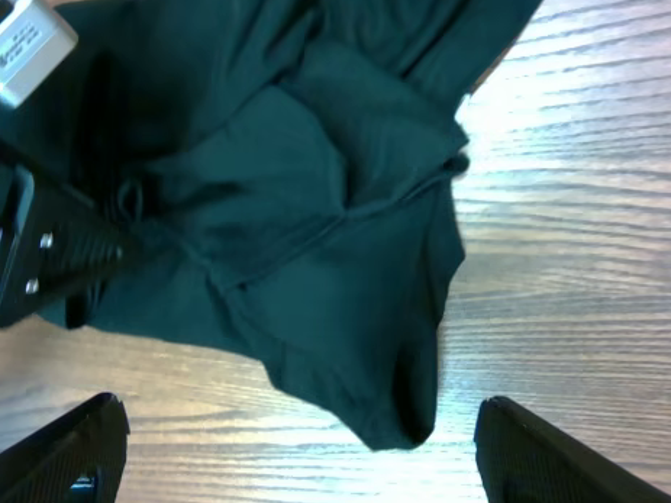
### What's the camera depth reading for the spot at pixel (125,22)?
288 mm

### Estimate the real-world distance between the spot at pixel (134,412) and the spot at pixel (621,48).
388 mm

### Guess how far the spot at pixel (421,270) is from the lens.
267 mm

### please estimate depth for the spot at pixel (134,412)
350 mm

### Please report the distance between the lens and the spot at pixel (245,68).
250 mm

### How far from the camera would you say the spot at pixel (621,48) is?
244 mm

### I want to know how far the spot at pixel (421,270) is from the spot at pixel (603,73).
136 mm

